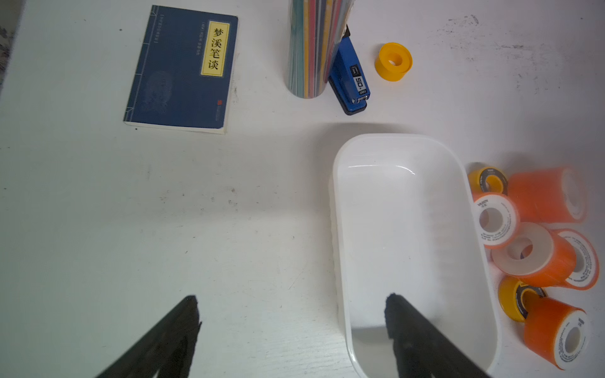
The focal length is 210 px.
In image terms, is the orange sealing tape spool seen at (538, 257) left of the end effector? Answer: No
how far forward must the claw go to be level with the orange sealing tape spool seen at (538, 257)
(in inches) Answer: 4.9
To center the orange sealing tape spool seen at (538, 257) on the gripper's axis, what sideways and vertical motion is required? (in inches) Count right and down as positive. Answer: 11.1, 3.7
